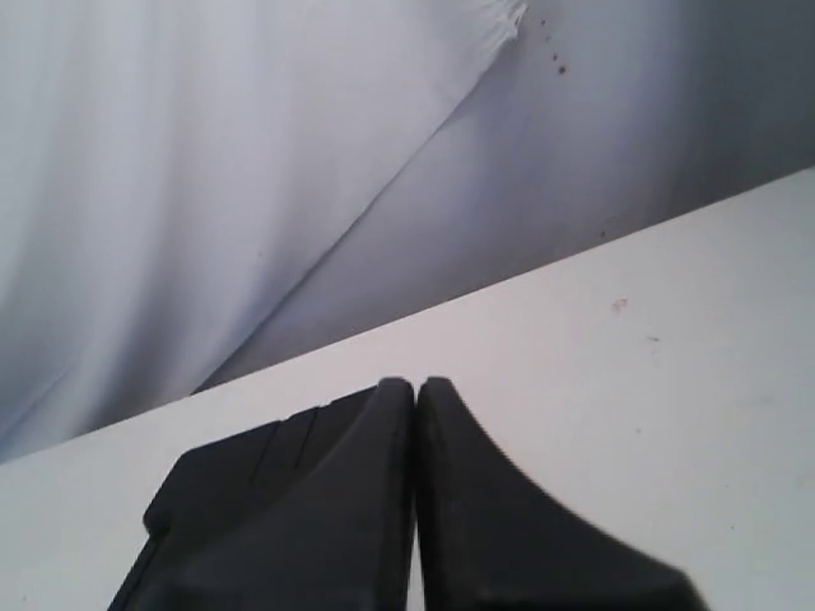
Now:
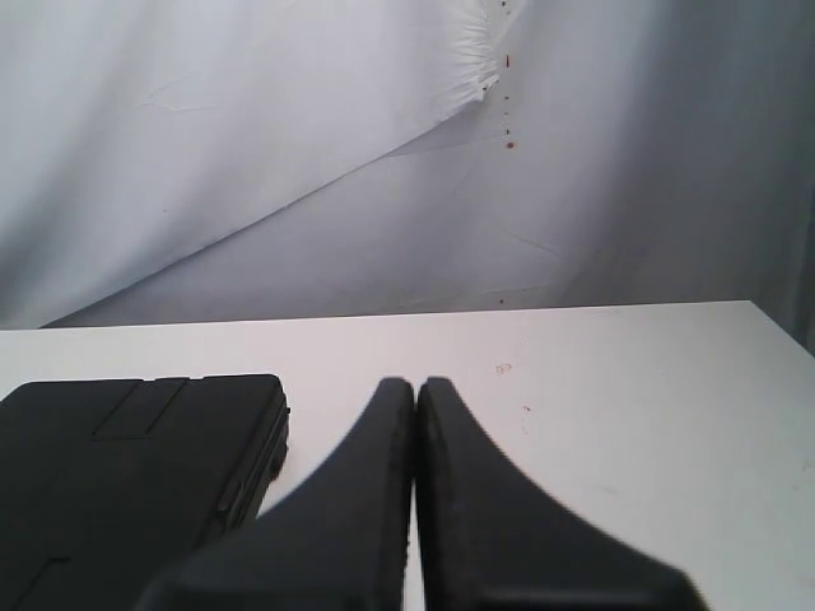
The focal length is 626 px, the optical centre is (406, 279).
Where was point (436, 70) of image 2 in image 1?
[459, 28]
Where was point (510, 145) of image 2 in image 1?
[561, 70]
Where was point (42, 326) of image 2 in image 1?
[194, 390]
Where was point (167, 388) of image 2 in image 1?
[302, 422]
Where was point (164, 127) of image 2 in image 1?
[232, 179]
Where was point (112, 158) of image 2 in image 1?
[198, 223]
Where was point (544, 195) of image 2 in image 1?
[613, 110]
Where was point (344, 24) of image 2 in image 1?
[357, 19]
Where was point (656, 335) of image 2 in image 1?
[779, 217]
